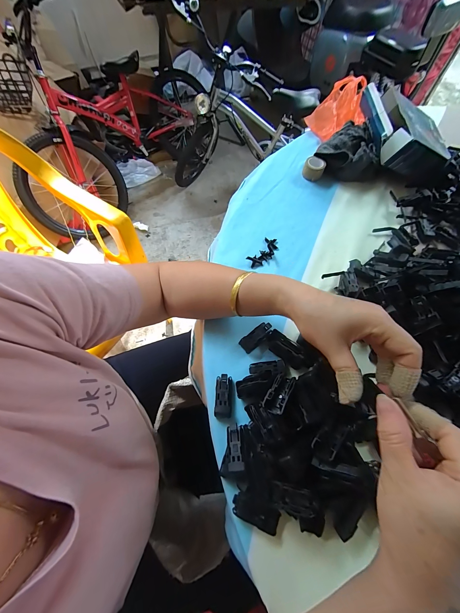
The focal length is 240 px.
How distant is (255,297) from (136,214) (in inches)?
59.35

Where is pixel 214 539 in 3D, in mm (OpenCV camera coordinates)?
(-26, 393, 408)

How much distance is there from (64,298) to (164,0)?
1.44 meters

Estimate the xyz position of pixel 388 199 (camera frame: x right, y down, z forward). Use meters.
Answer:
(0.297, -0.201, 0.454)

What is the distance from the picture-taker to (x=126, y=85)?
4.412 feet

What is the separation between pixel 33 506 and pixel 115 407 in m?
0.09

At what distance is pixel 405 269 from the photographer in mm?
333

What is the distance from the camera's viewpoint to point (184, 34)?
5.247ft

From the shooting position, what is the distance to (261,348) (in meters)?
0.33

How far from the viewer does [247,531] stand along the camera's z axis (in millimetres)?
250

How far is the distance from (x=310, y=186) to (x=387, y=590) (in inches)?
20.25

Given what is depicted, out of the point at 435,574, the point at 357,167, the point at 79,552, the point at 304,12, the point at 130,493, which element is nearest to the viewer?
the point at 435,574

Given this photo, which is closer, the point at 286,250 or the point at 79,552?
the point at 79,552

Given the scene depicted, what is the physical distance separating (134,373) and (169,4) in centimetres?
143.1

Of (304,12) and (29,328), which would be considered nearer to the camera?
(29,328)

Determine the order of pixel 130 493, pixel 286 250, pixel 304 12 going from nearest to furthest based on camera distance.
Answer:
pixel 130 493 < pixel 286 250 < pixel 304 12

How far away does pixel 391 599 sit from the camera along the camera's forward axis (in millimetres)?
150

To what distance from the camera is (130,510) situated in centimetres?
23.5

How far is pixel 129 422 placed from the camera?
0.27 meters

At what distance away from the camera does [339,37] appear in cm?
146.8

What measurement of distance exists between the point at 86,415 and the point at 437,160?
2.106ft

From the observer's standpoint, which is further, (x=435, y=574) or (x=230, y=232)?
(x=230, y=232)

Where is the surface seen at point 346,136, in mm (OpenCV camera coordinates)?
(218, -316, 452)
